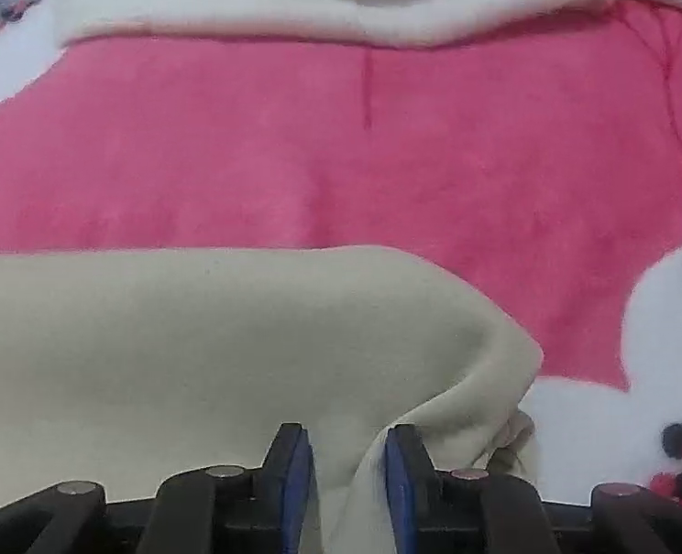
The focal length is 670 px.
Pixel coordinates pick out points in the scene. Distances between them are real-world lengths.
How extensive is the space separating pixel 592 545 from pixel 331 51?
9.75 inches

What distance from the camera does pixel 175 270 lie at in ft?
0.457

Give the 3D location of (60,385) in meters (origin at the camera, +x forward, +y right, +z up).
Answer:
(0.132, -0.058, -0.022)

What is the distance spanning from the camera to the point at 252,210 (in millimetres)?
234

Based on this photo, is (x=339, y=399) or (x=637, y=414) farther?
(x=637, y=414)

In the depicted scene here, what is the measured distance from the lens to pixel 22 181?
249 mm

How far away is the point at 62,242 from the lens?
0.751 feet

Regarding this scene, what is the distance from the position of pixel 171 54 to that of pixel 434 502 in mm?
256

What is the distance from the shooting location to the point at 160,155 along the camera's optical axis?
0.833 ft

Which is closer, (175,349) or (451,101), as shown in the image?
(175,349)

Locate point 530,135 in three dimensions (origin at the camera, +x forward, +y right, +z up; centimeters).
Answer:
(25.5, 7.3, 5.5)

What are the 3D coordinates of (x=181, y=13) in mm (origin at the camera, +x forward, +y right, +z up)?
(300, -75, 124)

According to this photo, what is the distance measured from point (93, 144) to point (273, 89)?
77 mm

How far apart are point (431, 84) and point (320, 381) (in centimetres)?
17.4

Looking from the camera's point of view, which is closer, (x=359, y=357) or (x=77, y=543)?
(x=77, y=543)

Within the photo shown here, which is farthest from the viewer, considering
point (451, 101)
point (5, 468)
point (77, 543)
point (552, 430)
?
point (451, 101)

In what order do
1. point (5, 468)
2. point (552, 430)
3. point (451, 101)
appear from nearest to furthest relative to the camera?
1. point (5, 468)
2. point (552, 430)
3. point (451, 101)

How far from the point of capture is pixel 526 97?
269 mm

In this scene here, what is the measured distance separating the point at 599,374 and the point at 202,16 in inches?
9.08

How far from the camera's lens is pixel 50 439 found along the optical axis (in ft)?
0.432

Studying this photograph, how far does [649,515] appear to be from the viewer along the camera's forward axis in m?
0.079

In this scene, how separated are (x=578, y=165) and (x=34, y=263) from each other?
19.3 centimetres

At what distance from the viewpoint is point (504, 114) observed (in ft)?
0.860
